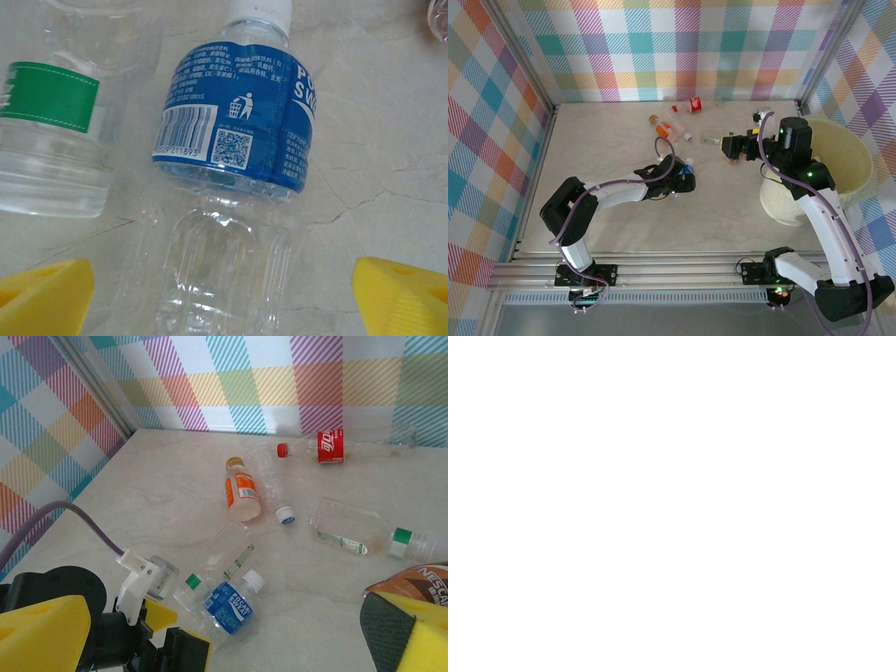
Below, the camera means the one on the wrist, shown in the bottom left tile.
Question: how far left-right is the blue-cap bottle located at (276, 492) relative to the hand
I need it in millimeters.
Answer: To be in line with the blue-cap bottle located at (276, 492), the fingertips should slide 97 mm to the right.

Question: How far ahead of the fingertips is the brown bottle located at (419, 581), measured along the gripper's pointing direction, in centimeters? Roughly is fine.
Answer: The fingertips would come level with the brown bottle located at (419, 581) after a forward move of 18 cm.

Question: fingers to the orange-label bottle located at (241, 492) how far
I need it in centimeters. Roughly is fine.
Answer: The orange-label bottle located at (241, 492) sits 41 cm from the gripper's fingertips.

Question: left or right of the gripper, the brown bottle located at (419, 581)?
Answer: The brown bottle located at (419, 581) lies to the gripper's right.

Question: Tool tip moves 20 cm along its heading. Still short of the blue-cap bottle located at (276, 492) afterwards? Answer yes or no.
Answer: yes

